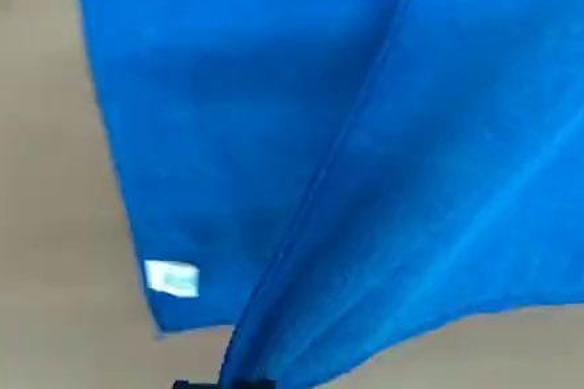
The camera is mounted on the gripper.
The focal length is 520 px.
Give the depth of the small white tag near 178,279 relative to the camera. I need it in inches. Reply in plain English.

Seen from the camera, the small white tag near 178,279 lies at a depth of 13.7 in.

